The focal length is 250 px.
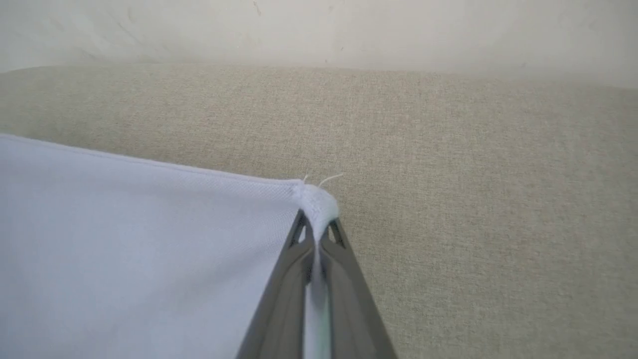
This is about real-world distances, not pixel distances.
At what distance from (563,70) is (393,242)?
1.515ft

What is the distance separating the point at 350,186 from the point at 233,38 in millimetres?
359

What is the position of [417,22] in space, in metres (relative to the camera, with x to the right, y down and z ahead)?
(0.146, -0.227, 0.351)

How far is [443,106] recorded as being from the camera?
0.260 metres

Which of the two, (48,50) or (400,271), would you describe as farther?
(48,50)

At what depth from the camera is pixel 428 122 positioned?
25.0cm

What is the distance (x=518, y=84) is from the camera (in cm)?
27.1

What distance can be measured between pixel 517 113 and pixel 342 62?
284mm

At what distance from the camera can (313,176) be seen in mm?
229

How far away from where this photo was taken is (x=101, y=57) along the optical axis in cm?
49.2

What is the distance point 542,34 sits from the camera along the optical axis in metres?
0.340

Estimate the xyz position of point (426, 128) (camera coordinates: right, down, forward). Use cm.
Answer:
(11.0, -5.0, 24.6)

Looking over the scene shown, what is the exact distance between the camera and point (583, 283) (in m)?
0.171

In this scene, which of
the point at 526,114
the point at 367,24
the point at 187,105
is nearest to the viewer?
the point at 526,114

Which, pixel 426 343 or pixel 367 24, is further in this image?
pixel 367 24

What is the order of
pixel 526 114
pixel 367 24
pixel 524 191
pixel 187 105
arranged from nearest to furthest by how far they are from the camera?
pixel 524 191 → pixel 526 114 → pixel 187 105 → pixel 367 24

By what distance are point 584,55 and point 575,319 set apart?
423 millimetres

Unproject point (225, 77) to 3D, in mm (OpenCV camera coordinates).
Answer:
(-120, -133, 321)

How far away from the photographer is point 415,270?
7.26 inches

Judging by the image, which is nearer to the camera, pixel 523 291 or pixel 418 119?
pixel 523 291

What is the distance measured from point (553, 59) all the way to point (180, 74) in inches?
22.48

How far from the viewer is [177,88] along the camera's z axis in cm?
31.6

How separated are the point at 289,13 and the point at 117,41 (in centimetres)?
34.7
